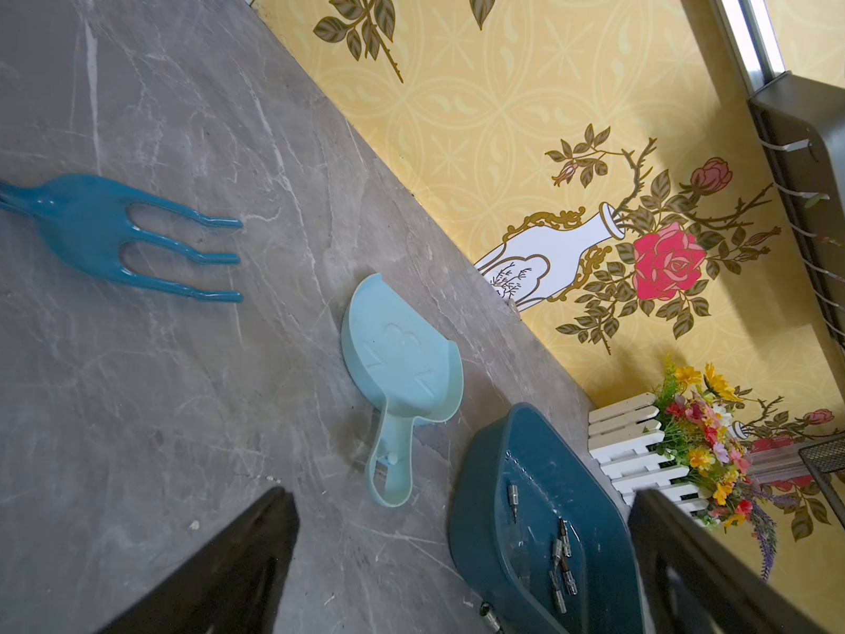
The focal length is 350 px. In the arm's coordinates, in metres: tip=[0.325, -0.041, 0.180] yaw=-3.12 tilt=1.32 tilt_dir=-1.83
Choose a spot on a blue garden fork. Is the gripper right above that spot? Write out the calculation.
Blue garden fork: pixel (92, 230)
Spot straight below the gripper: (211, 574)
Offset right in the image ≈ -0.129 m
Offset up in the image ≈ 0.139 m
Image right, in the arm's axes = (cos(yaw), sin(yaw)) = (cos(-3.12), sin(-3.12)) = (-1.000, -0.022)
Image up, in the arm's axes = (-sin(yaw), cos(yaw)) = (0.022, -1.000)
Move = offset right × image right + offset up × image up = -0.129 × (-1.000, -0.022) + 0.139 × (0.022, -1.000) = (0.132, -0.136) m
New position = tip + move = (0.325, -0.041) + (0.132, -0.136) = (0.457, -0.177) m
Distance to move = √(0.132² + (-0.136)²) = 0.190 m
Lined up (within 0.02 m)? 0.190 ≥ 0.02, so no
